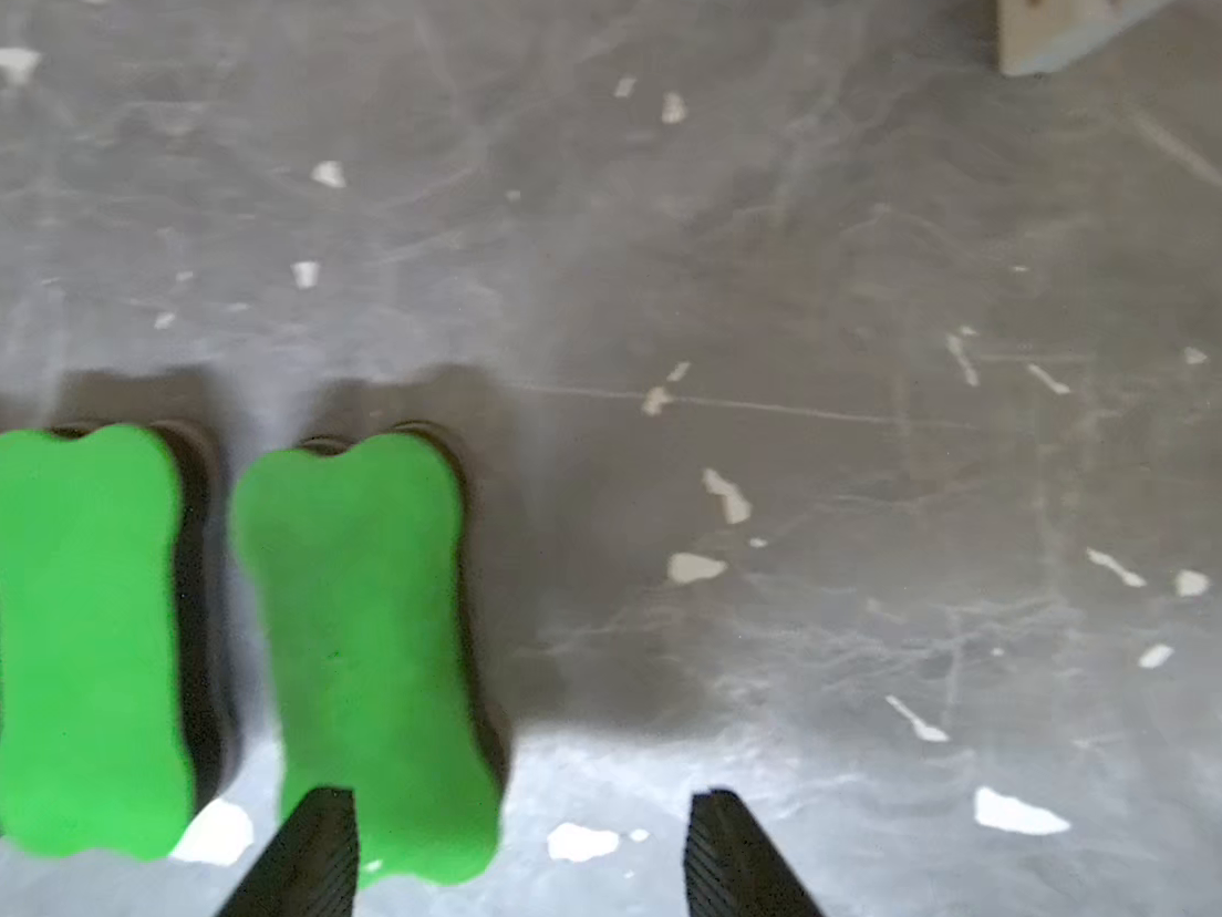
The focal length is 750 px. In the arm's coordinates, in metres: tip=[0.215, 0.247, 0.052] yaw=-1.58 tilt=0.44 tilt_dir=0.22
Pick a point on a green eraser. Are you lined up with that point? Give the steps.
Green eraser: pixel (348, 526)
Going straight down, the gripper lands at: (536, 681)
Offset right in the picture: about -0.030 m
Offset up in the picture: about 0.031 m
Picture right, in the arm's axes = (cos(yaw), sin(yaw)) = (cos(-1.58), sin(-1.58)) = (-0.009, -1.000)
Picture up, in the arm's axes = (-sin(yaw), cos(yaw)) = (1.000, -0.009)
Move = offset right * picture right + offset up * picture up = -0.030 * (-0.009, -1.000) + 0.031 * (1.000, -0.009) = (0.031, 0.030) m
New position = tip + move = (0.215, 0.247) + (0.031, 0.030) = (0.246, 0.277) m
Distance to move = sqrt(0.031^2 + 0.030^2) = 0.043 m
Lined up (within 0.02 m)? 0.043 >= 0.02, so no
